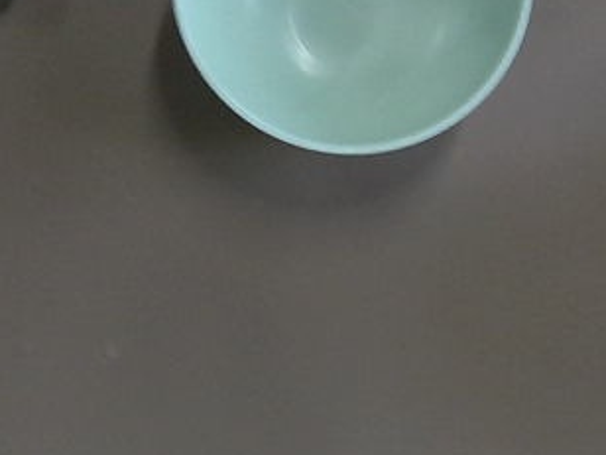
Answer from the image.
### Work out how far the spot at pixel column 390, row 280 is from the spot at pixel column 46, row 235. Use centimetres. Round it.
My estimate is 15 centimetres.

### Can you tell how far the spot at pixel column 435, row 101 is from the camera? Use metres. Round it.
I'd say 0.33 metres.

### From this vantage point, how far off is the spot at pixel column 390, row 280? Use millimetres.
Roughly 381 millimetres.

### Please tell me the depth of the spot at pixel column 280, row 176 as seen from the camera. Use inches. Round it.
Maybe 15 inches.

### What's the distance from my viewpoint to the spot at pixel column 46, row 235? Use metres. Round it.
Looks like 0.39 metres.

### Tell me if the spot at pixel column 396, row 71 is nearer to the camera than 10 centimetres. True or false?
false

